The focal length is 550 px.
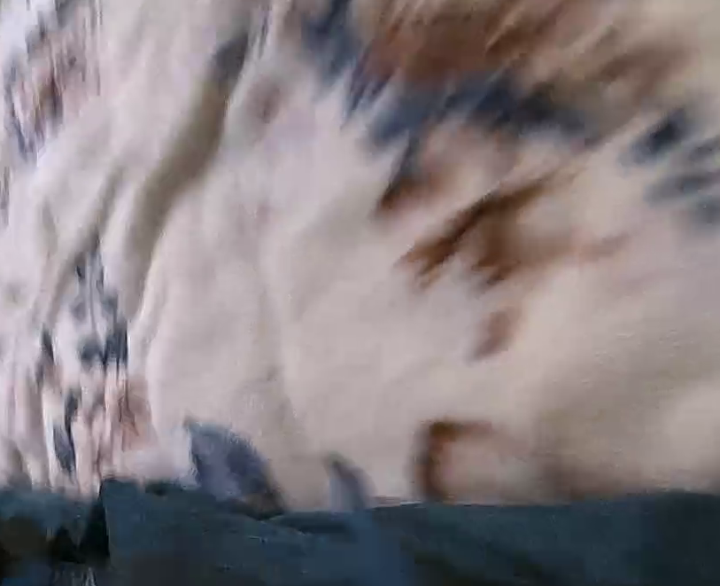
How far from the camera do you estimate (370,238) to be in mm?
162

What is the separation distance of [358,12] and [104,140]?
0.504ft

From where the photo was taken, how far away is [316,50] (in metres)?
0.18

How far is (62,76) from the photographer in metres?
0.30

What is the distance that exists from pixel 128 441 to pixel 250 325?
0.09 meters

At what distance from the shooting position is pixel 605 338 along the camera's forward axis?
0.399 ft

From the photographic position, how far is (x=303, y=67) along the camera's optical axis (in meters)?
0.18

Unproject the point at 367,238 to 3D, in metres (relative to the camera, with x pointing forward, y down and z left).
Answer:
(0.163, -0.016, -0.003)

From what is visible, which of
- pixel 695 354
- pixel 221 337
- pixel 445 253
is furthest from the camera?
pixel 221 337

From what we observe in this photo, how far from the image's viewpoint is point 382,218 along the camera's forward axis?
160 mm

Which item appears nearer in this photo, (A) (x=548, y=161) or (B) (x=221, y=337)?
(A) (x=548, y=161)

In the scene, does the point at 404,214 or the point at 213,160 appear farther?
the point at 213,160

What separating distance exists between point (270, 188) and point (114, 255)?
0.10m

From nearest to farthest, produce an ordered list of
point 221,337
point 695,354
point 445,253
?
point 695,354
point 445,253
point 221,337

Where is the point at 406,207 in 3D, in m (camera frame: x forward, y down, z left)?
(0.156, -0.025, -0.013)

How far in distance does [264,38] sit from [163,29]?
0.08m

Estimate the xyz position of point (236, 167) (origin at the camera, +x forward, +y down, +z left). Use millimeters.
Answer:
(196, -47, 45)

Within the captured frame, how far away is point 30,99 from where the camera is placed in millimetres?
326

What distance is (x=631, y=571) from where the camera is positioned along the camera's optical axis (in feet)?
0.34

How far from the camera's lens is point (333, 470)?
159mm

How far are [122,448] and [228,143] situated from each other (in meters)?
0.14

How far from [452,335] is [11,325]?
0.29 meters
